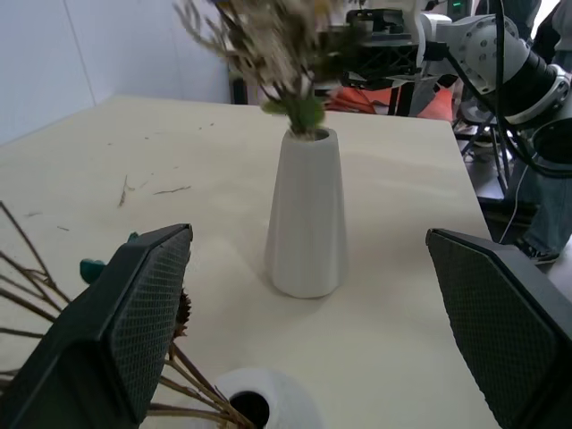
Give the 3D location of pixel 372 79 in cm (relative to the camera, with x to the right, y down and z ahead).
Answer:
(7.6, -12.0, 30.7)

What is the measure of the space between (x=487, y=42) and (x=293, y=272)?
10.63 inches

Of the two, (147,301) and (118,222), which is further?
(118,222)

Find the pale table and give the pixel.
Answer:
(179, 142)

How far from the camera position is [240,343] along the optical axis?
0.28 m

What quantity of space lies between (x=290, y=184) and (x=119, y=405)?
22.0 centimetres

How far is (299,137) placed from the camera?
0.870 ft

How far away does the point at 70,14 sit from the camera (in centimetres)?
69.9

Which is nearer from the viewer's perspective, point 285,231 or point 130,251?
point 130,251

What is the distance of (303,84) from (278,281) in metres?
0.17

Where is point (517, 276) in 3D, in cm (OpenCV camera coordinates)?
(4.5, 1.2, 6.8)

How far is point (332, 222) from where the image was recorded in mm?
286

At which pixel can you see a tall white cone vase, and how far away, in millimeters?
(307, 219), 282 millimeters

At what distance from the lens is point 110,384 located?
2.43 inches

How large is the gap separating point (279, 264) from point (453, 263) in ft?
0.74

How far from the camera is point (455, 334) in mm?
88

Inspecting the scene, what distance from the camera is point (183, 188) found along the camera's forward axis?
489mm

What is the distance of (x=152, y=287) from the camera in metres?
0.07
